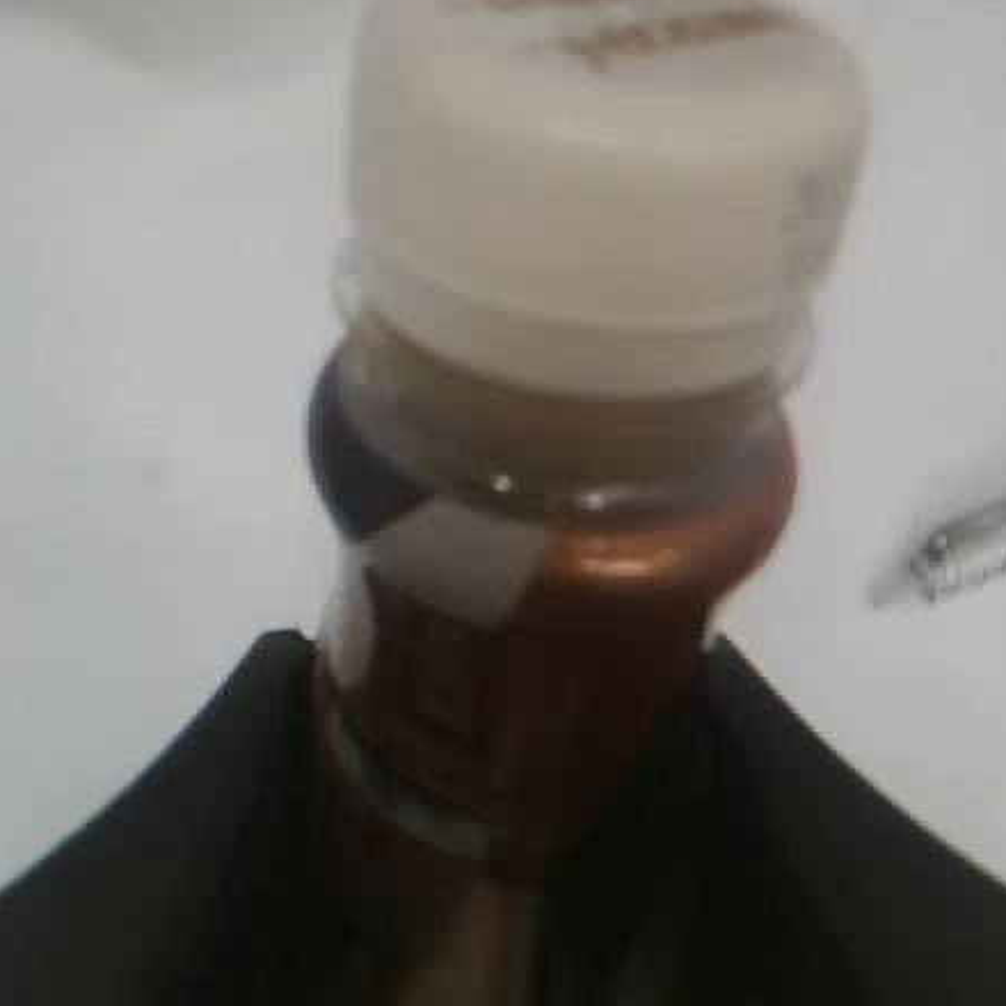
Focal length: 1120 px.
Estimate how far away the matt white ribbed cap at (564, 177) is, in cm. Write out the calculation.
Real size ≈ 12.9 cm
Edges: (350, 165), (849, 194)
Size in the image = √((849 - 350)² + (194 - 165)²) = 500 px
Depth = focal length · real size / size in the image = 1120 · 12.9 / 500 = 28.9 cm
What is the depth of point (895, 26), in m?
0.298
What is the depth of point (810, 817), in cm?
8.2
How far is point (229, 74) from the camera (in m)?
0.299
